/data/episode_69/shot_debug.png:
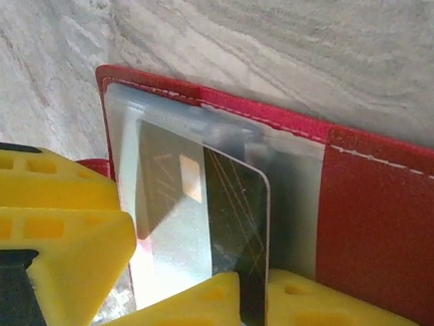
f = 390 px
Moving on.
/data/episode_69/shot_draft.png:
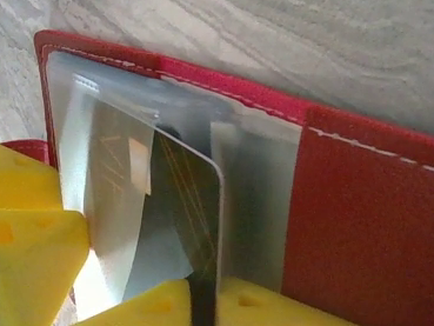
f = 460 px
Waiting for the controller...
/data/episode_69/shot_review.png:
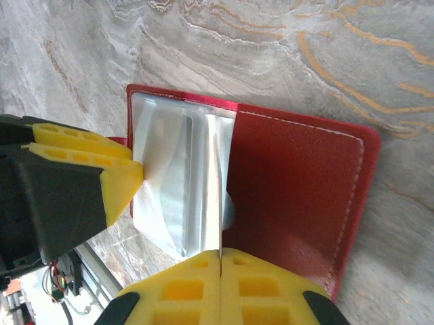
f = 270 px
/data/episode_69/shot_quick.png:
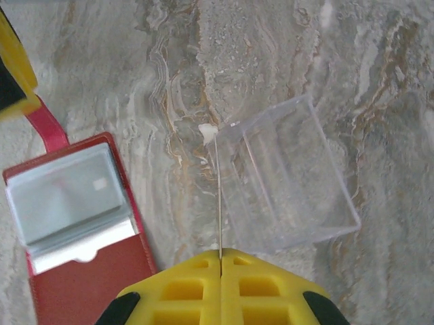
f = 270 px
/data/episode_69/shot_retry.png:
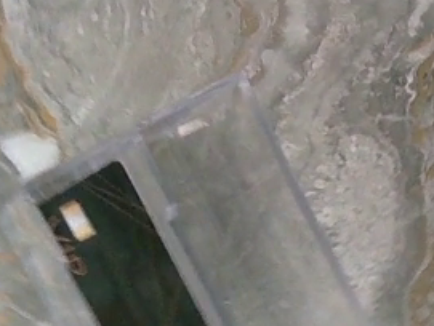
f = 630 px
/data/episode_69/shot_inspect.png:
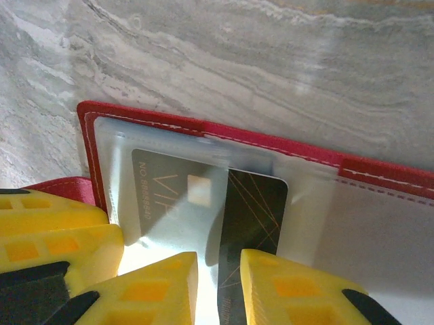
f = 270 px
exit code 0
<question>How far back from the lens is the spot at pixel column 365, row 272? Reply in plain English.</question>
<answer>Roughly 8 cm.</answer>
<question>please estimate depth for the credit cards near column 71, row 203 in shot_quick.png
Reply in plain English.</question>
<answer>That's 23 cm.</answer>
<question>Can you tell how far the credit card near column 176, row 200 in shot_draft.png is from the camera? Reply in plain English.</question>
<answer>The credit card near column 176, row 200 in shot_draft.png sits about 10 cm away.</answer>
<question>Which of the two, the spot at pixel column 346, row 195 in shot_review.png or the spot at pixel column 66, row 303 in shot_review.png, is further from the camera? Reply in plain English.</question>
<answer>The spot at pixel column 66, row 303 in shot_review.png is deeper.</answer>
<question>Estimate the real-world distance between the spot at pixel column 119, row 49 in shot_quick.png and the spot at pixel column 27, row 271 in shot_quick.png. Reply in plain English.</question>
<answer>23 cm or so.</answer>
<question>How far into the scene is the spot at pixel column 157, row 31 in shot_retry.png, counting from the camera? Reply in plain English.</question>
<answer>Looks like 23 cm.</answer>
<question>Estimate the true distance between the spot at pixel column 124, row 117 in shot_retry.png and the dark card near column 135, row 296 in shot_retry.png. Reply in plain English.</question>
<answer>approx 7 cm</answer>
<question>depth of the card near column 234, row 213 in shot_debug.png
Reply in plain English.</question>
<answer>About 9 cm from the camera.</answer>
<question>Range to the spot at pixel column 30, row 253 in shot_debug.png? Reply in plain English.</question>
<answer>Looks like 10 cm.</answer>
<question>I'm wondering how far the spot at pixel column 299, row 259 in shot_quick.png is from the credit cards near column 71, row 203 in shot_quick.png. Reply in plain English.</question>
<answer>My estimate is 21 cm.</answer>
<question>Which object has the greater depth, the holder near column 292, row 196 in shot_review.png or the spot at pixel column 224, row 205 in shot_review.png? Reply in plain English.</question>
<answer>The spot at pixel column 224, row 205 in shot_review.png is deeper.</answer>
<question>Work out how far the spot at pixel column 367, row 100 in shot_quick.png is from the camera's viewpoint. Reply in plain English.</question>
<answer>Maybe 26 cm.</answer>
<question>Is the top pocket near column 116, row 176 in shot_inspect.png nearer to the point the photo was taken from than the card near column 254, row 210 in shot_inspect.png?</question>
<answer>No</answer>
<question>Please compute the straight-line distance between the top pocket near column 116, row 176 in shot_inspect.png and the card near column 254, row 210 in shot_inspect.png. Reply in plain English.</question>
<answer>I get 6 cm.</answer>
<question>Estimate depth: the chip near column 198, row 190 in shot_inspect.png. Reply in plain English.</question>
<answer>The camera is 9 cm from the chip near column 198, row 190 in shot_inspect.png.</answer>
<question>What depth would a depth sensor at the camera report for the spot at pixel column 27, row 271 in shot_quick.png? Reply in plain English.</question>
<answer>Approximately 23 cm.</answer>
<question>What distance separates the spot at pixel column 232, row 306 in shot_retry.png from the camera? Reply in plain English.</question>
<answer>23 cm.</answer>
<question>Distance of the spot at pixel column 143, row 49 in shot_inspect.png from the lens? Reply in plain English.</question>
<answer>Roughly 9 cm from the viewpoint.</answer>
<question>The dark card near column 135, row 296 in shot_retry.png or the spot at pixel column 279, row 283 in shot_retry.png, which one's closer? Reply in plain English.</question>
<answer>Looks like the dark card near column 135, row 296 in shot_retry.png.</answer>
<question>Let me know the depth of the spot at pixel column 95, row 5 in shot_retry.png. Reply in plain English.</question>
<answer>Roughly 23 cm.</answer>
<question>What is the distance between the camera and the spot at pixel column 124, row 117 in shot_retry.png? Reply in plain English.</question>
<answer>The spot at pixel column 124, row 117 in shot_retry.png sits about 23 cm away.</answer>
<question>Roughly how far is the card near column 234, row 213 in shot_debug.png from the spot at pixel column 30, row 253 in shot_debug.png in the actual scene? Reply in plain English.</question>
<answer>About 5 cm apart.</answer>
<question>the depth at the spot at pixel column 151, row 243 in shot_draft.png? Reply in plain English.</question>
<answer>I'd say 11 cm.</answer>
